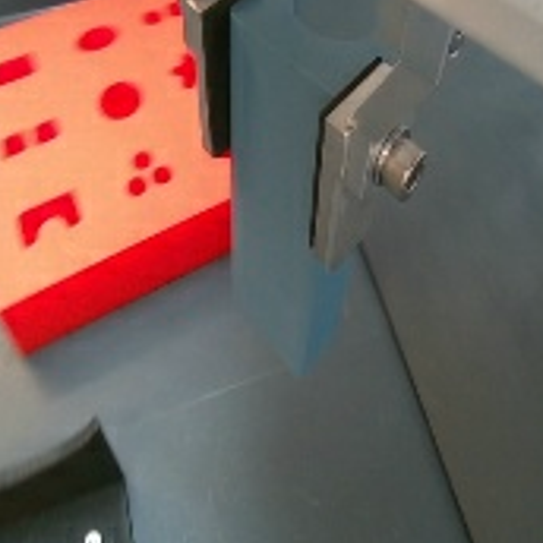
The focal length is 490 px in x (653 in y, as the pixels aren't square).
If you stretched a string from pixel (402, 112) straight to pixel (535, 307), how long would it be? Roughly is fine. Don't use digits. two hundred thirty-one millimetres
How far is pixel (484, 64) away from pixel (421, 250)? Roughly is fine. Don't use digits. one hundred eight millimetres
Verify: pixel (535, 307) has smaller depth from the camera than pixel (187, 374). yes
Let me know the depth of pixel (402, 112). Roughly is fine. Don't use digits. one hundred nineteen millimetres
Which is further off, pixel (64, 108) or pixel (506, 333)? pixel (64, 108)
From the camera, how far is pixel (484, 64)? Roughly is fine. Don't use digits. three hundred fifty-two millimetres
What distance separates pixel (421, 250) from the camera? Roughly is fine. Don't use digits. three hundred sixty-five millimetres
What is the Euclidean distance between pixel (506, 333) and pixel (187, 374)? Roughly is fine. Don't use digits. two hundred sixteen millimetres
